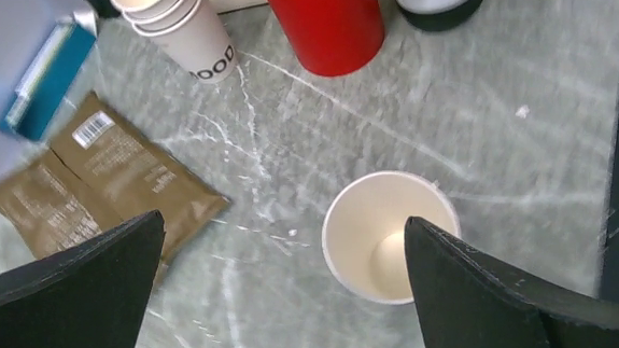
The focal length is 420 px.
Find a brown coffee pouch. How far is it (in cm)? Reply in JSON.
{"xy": [55, 211], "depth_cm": 50.0}
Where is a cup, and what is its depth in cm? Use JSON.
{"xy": [363, 248], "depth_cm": 35.3}
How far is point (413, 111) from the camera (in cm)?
42.5
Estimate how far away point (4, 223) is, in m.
0.557
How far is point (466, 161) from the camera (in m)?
0.388
